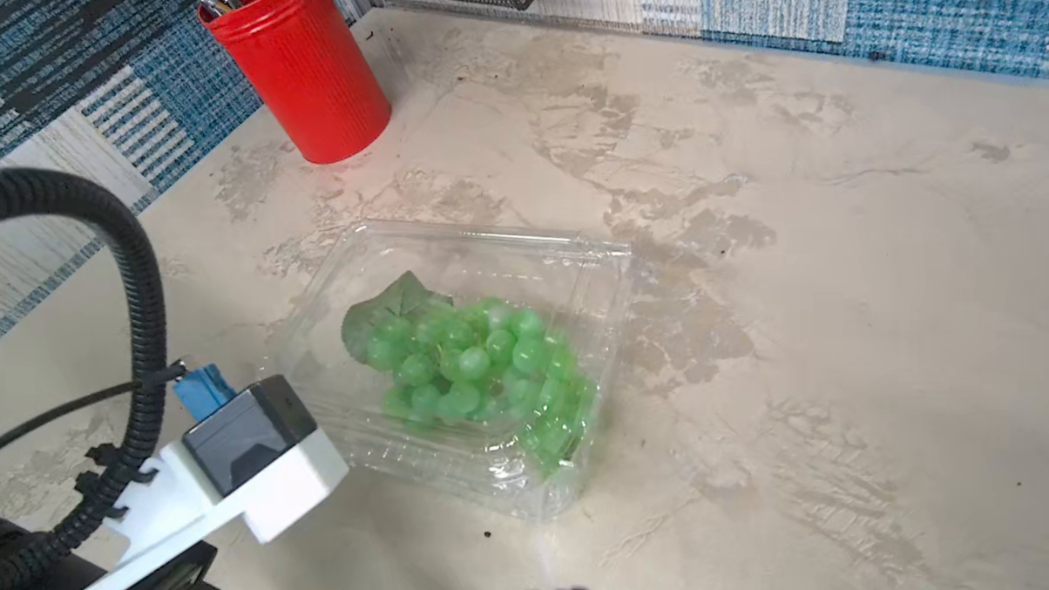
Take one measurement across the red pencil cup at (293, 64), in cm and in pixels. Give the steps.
Physical span: about 10.1 cm
Endpoints: (258, 91), (346, 25)
Span in pixels = sqrt((346 - 258)^2 + (91 - 25)^2) = 110 px
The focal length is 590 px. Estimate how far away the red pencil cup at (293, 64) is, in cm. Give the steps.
Depth = focal length * physical span / span in pixels = 590 * 10.1 / 110 = 54.2 cm
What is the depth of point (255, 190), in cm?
62.3
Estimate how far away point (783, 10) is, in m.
0.526
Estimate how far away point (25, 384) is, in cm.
54.3
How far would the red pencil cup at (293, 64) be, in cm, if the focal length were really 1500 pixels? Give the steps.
Depth = focal length * physical span / span in pixels = 1500 * 10.1 / 110 = 137.7 cm
